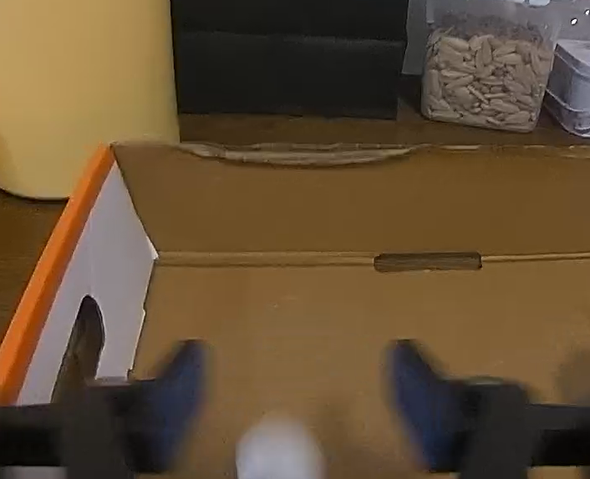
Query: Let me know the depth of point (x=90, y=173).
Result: About 0.256 meters
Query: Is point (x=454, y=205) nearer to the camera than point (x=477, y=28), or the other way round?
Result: Point (x=454, y=205)
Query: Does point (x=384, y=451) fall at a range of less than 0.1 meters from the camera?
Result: No
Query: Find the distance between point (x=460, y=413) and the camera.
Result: About 0.098 meters
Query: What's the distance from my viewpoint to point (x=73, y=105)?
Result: About 0.346 meters
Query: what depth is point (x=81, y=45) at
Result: About 0.330 meters
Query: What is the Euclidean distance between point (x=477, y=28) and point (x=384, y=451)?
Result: About 0.327 meters
